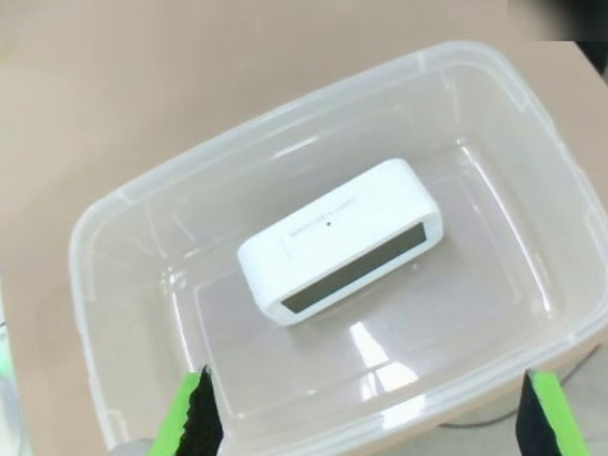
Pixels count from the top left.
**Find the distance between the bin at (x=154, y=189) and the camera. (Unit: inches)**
14.9

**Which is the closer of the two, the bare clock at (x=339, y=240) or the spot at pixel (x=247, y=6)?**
bare clock at (x=339, y=240)

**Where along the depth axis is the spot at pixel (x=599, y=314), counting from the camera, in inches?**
10.4

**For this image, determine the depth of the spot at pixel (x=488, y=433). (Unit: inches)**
45.1

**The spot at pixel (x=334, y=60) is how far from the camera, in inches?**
19.3

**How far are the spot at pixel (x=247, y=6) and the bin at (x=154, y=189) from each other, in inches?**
10.4

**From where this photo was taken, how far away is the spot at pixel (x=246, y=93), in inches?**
19.8

